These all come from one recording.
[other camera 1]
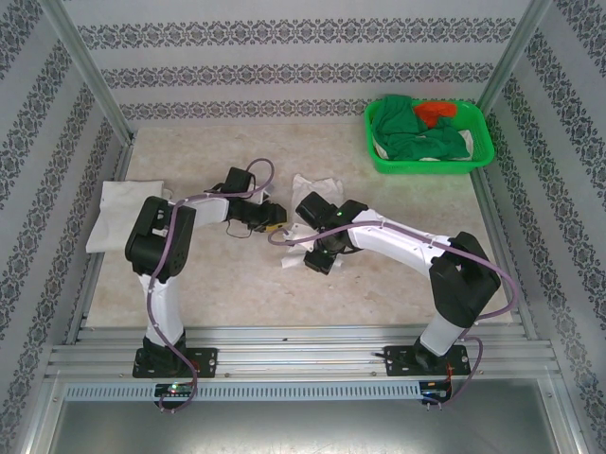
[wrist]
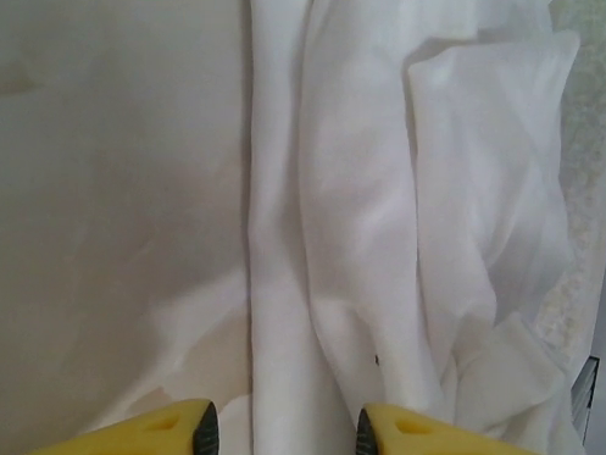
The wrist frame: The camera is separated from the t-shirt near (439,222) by 15.4 centimeters.
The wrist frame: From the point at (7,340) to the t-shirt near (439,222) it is 12.2 centimeters.
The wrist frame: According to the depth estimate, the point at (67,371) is 8.7 centimeters from the camera.
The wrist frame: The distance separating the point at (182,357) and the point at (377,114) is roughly 7.7 centimeters.
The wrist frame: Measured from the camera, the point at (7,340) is 7.7 centimeters away.
